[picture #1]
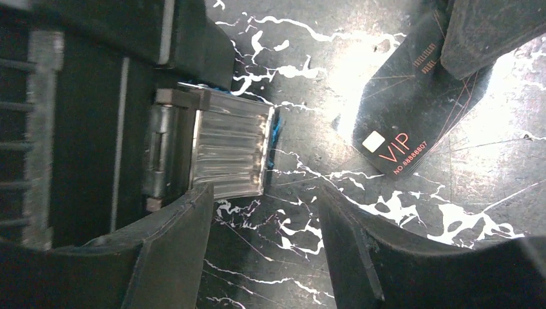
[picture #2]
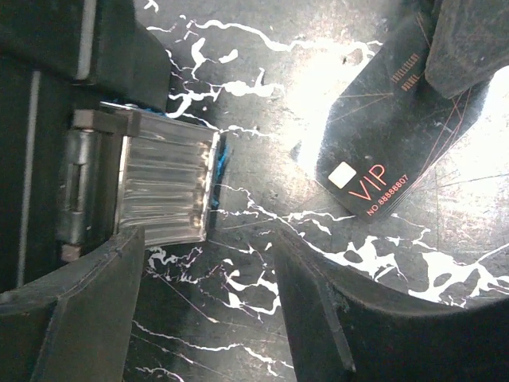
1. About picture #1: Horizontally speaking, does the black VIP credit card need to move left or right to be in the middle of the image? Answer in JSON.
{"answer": "left"}
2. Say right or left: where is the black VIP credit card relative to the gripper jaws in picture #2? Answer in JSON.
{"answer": "right"}
